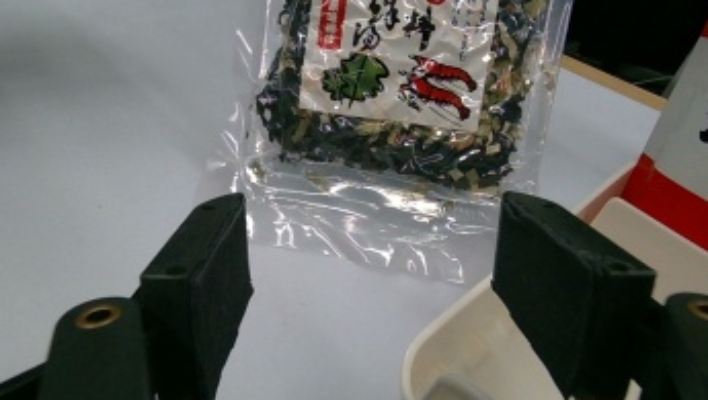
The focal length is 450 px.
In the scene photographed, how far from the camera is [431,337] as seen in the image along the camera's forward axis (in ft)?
0.505

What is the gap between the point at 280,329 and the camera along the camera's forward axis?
0.209 m

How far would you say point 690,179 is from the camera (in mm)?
208

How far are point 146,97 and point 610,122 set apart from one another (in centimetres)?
36.7

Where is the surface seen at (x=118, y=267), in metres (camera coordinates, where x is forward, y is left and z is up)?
(0.222, 0.121, -0.035)

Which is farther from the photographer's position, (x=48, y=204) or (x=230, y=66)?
(x=230, y=66)

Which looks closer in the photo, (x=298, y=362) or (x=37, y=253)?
(x=298, y=362)

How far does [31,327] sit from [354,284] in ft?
0.496

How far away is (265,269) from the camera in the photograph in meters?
0.231

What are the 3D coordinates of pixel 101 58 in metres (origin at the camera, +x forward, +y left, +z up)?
(0.363, 0.213, 0.119)

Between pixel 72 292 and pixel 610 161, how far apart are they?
1.152 ft

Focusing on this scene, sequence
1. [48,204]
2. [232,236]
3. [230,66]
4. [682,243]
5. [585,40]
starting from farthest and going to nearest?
[585,40], [230,66], [48,204], [682,243], [232,236]

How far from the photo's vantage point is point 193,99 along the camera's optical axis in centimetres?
33.4

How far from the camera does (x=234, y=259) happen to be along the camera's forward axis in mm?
86

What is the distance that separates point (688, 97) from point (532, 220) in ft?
0.586

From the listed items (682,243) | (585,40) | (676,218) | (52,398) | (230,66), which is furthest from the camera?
(585,40)

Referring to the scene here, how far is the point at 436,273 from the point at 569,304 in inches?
6.59

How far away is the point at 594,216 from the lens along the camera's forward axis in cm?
22.3

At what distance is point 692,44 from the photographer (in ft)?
5.737

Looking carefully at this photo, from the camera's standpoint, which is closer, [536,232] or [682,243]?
[536,232]

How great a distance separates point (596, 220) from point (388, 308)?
10.5 centimetres

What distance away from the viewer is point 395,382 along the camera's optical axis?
197 mm

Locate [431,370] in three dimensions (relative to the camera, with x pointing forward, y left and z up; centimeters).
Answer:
(16.6, -2.9, -6.3)
